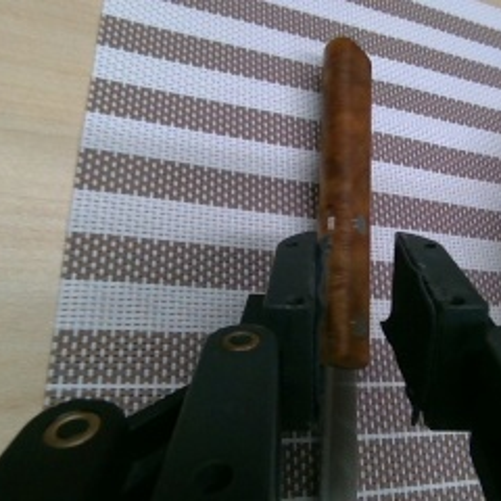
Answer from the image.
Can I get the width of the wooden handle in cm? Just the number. 1.1
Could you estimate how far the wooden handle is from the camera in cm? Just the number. 11.4
